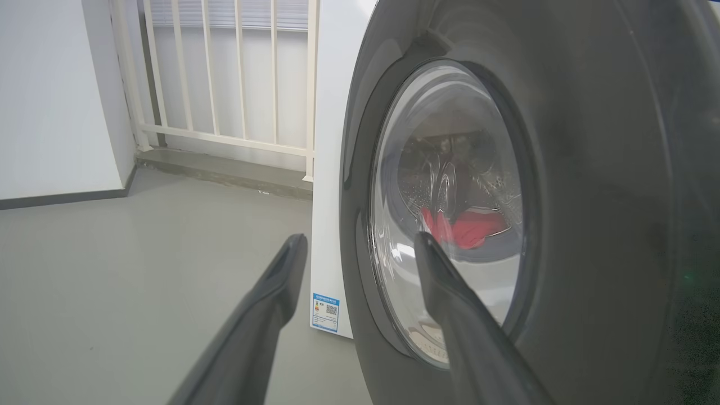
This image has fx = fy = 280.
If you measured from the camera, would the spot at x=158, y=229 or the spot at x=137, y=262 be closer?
The spot at x=137, y=262
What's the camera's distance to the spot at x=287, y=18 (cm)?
120.0 centimetres
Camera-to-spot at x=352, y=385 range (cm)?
61.2 centimetres
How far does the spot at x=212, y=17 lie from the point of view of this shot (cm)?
126.2 centimetres
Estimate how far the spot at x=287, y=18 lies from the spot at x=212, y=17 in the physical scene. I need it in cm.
38.7 centimetres
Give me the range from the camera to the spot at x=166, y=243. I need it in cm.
103.6 centimetres
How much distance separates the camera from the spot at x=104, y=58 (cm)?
118.0 centimetres
